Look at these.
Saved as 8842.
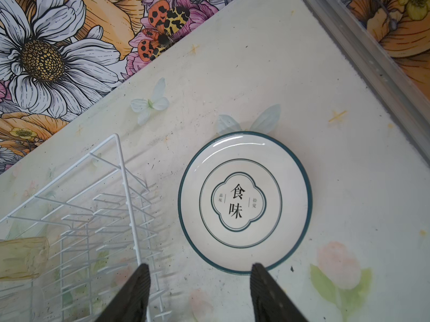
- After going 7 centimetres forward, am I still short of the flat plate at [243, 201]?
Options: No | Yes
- Yes
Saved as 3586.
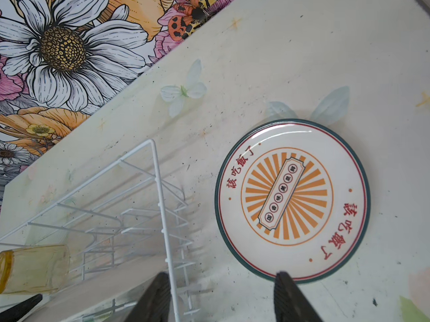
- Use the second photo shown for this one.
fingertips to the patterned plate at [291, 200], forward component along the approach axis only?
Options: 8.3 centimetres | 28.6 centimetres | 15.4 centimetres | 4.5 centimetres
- 15.4 centimetres
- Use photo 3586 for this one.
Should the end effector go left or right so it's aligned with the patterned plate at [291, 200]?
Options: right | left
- right
